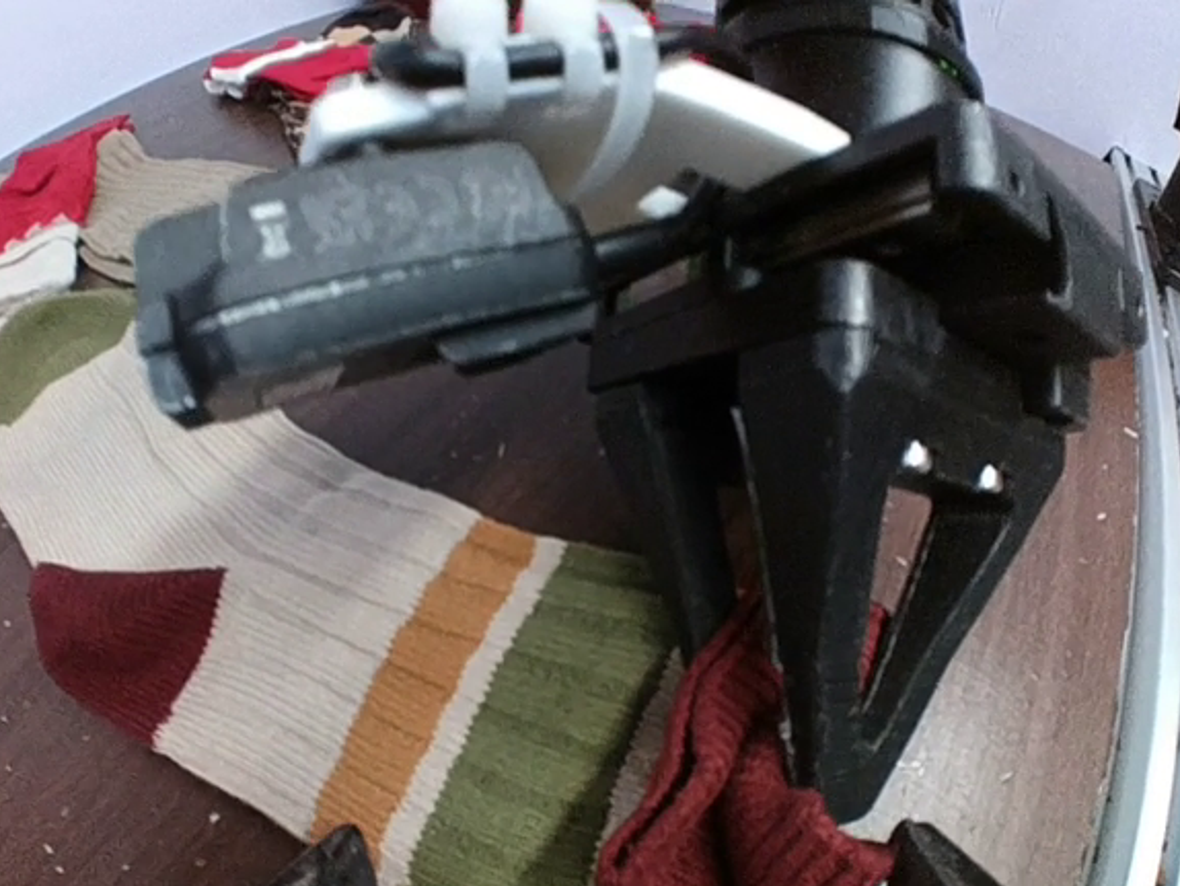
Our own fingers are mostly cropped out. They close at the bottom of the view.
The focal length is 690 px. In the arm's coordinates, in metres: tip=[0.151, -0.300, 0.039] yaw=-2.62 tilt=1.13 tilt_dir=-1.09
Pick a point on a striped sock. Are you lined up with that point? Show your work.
Striped sock: at (362, 681)
Going straight down, the gripper lands at: (627, 874)
Offset right in the image ~ -0.053 m
Offset up in the image ~ 0.037 m
Image right, in the arm's axes = (cos(yaw), sin(yaw)) = (cos(-2.62), sin(-2.62)) = (-0.867, -0.498)
Image up, in the arm's axes = (-sin(yaw), cos(yaw)) = (0.498, -0.867)
Move = offset right * image right + offset up * image up = -0.053 * (-0.867, -0.498) + 0.037 * (0.498, -0.867) = (0.064, -0.006) m
Goal = tip + move = (0.151, -0.300) + (0.064, -0.006) = (0.215, -0.306) m
Length of the move = sqrt(0.064**2 + (-0.006)**2) = 0.064 m
Lined up (within 0.02 m)? 0.064 >= 0.02, so no
